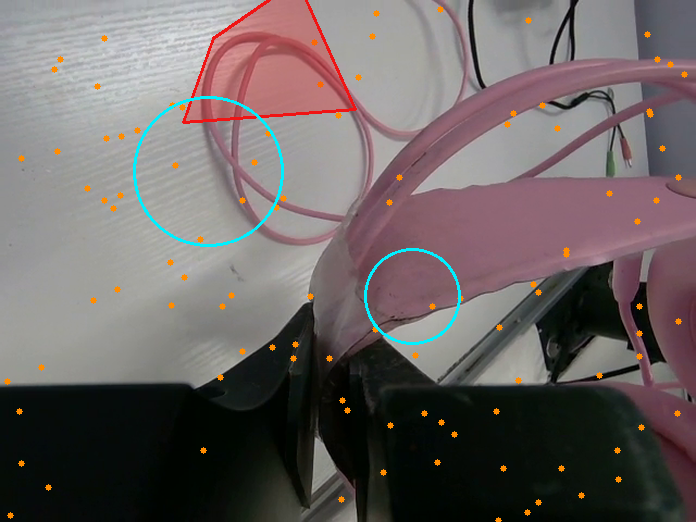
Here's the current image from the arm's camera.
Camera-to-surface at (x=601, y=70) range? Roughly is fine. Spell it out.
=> Eleven centimetres
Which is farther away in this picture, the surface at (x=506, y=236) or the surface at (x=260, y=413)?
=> The surface at (x=506, y=236)
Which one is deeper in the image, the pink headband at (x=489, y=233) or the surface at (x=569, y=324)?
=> The surface at (x=569, y=324)
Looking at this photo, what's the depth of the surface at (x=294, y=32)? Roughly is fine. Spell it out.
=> Twenty-eight centimetres
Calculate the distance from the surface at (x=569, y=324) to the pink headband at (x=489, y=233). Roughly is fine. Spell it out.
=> Fifty centimetres
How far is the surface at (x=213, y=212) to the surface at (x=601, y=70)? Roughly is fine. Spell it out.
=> Twenty-two centimetres
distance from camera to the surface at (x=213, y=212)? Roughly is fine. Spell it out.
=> Twenty-six centimetres
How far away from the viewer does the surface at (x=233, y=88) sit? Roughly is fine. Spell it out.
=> Twenty-six centimetres
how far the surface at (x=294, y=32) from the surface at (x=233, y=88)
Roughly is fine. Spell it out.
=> Six centimetres
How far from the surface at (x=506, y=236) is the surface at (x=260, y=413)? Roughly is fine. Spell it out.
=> Seven centimetres
